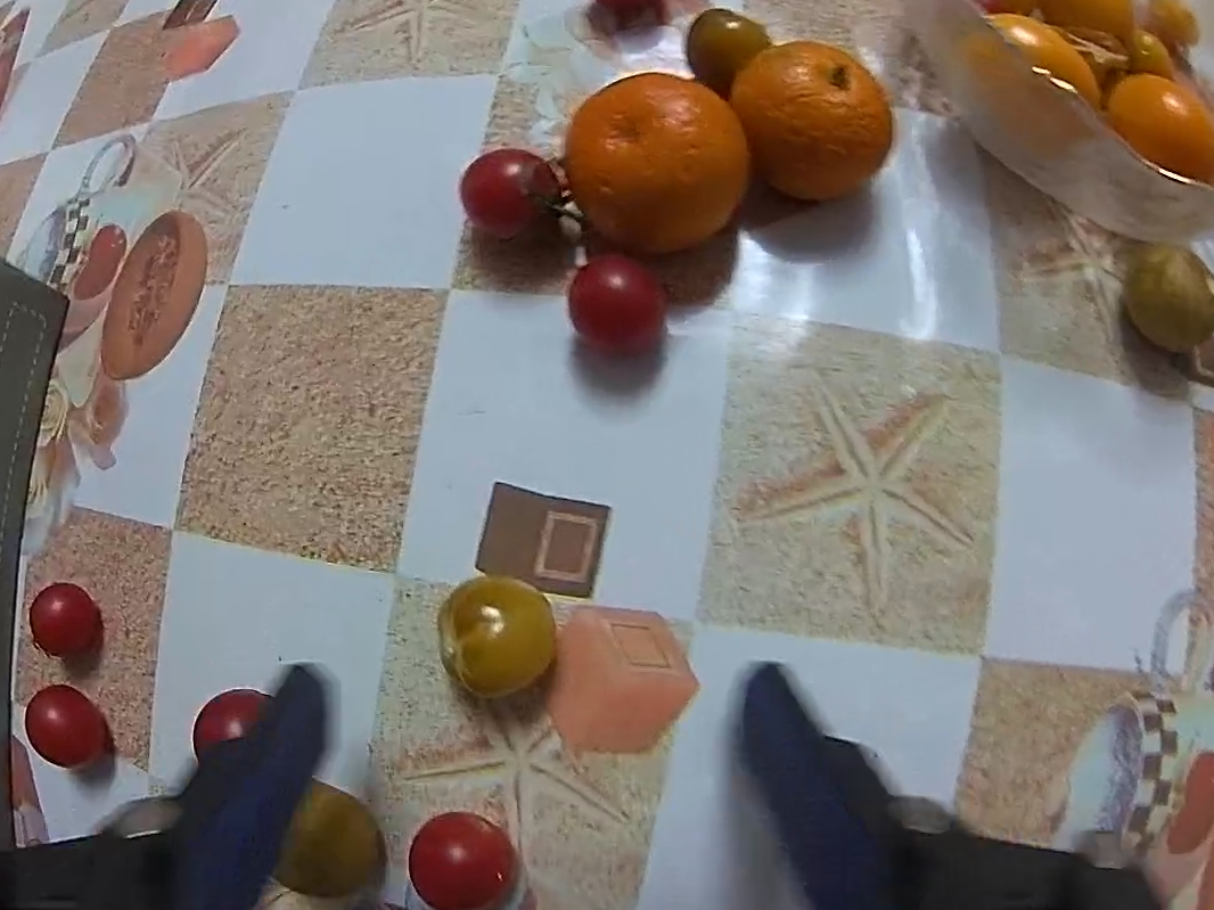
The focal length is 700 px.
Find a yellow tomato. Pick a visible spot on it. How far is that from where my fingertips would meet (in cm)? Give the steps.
Where the fingertips would meet: at (537, 690), depth: about 12.9 cm
Yellow tomato: at (495, 637), depth: about 12.3 cm
Forward = object depth - fingertip depth = 12.3 - 12.9 = -0.6 cm
Right of the fingertips: about -0.8 cm
Down from the fingertips: about -1.2 cm
Straight-line distance = sqrt(forward^2 + right^2 + down^2) = sqrt((-0.6)^2 + (-0.8)^2 + (-1.2)^2) = 1.6 cm
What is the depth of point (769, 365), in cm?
13.8
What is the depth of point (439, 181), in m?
0.16
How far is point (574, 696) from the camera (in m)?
0.14
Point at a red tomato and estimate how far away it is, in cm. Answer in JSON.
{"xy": [461, 861], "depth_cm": 11.9}
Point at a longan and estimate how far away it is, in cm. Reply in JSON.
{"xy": [336, 842], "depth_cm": 12.2}
